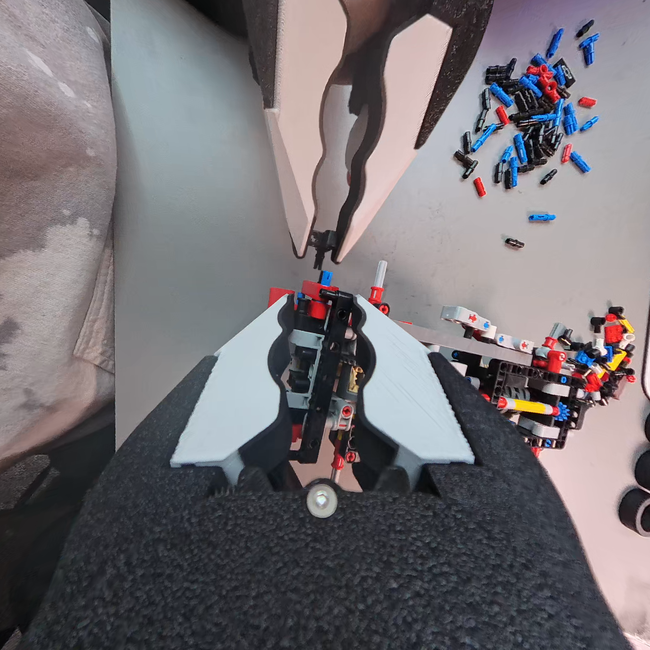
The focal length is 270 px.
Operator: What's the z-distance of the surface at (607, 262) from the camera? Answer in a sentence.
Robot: In this image, the depth of the surface at (607, 262) is roughly 266 millimetres.
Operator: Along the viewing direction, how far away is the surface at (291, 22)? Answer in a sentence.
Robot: Along the camera's viewing axis, the surface at (291, 22) is 95 millimetres out.
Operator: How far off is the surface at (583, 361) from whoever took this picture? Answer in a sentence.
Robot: From the lens, the surface at (583, 361) is about 261 millimetres away.
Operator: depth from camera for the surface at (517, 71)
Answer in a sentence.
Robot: From the look of it, the surface at (517, 71) is 235 millimetres from the camera.
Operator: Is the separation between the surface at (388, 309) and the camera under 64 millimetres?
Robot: no
